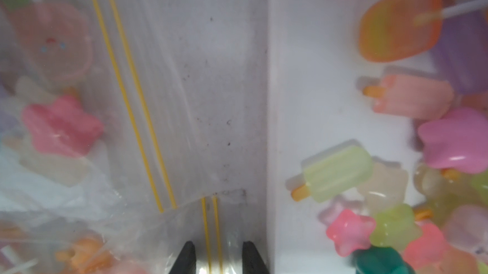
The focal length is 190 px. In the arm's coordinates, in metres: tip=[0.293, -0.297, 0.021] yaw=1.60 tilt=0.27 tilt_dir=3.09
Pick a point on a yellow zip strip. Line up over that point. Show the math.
Yellow zip strip: at (134, 121)
Spot straight below the gripper: (222, 250)
Error right in the image ≈ -0.036 m
Error up in the image ≈ 0.063 m
Image right, in the arm's axes = (cos(yaw), sin(yaw)) = (cos(1.60), sin(1.60)) = (-0.029, 1.000)
Image up, in the arm's axes = (-sin(yaw), cos(yaw)) = (-1.000, -0.029)
Move = error right × image right + error up × image up = -0.036 × (-0.029, 1.000) + 0.063 × (-1.000, -0.029) = (-0.062, -0.038) m
Target = tip + move = (0.293, -0.297) + (-0.062, -0.038) = (0.231, -0.335) m
Length of the move = √((-0.062)² + (-0.038)²) = 0.073 m
Lined up before the move (within 0.02 m)? 0.073 ≥ 0.02, so no
